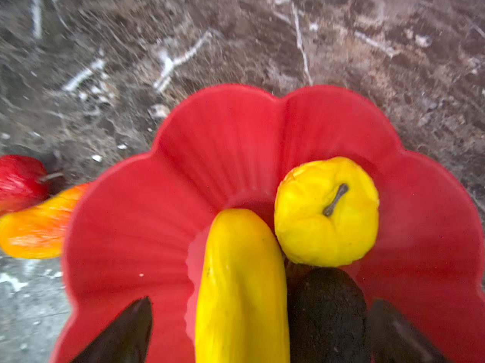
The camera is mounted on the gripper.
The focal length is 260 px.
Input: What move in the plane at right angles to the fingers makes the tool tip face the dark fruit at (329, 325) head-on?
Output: 1.6 in right / 2.0 in down.
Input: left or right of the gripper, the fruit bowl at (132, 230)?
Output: Left.
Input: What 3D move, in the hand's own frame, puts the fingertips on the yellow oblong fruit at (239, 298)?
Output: 0.3 in left / 0.8 in down / 0.8 in forward.
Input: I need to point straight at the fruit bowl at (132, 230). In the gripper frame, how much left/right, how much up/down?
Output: 3.0 in left / 0.8 in down.
